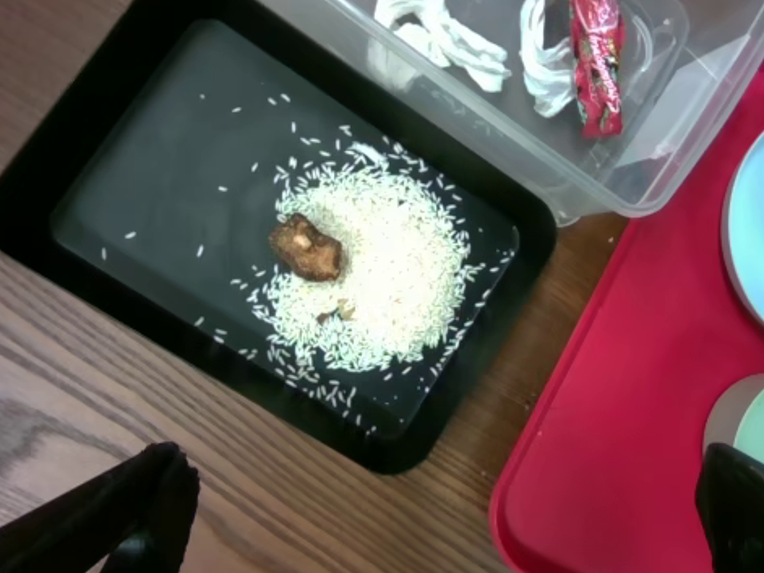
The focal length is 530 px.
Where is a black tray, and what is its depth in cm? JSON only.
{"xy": [138, 145], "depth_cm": 31.2}
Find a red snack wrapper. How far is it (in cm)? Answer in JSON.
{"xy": [599, 26], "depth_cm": 32.6}
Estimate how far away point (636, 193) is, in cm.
27.8
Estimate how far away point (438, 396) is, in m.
0.335
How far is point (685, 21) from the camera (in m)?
0.363
